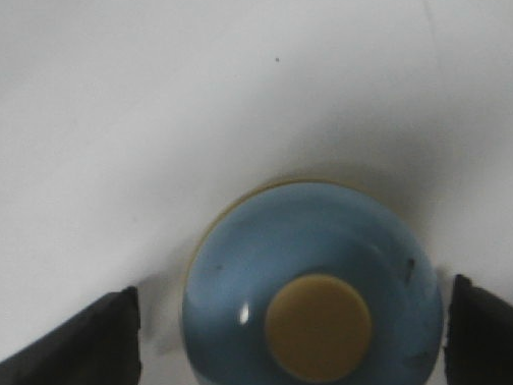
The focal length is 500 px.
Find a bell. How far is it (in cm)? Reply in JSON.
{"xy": [311, 313], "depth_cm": 9.3}
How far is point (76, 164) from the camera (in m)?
0.135
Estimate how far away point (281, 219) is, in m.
0.106
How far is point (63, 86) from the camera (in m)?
0.137
